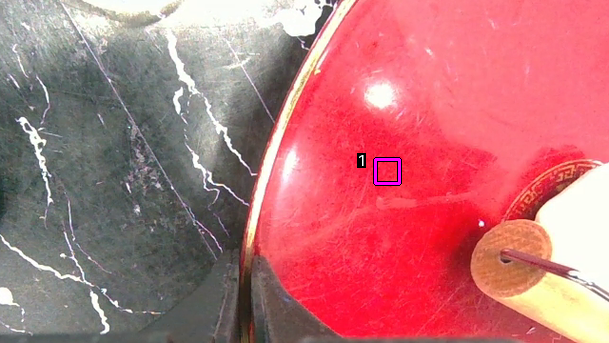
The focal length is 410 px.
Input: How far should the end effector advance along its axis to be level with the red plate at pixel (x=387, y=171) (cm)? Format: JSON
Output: {"estimate_cm": 2.5}
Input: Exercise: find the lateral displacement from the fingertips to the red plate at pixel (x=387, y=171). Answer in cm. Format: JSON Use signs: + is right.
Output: {"right_cm": 5.2}
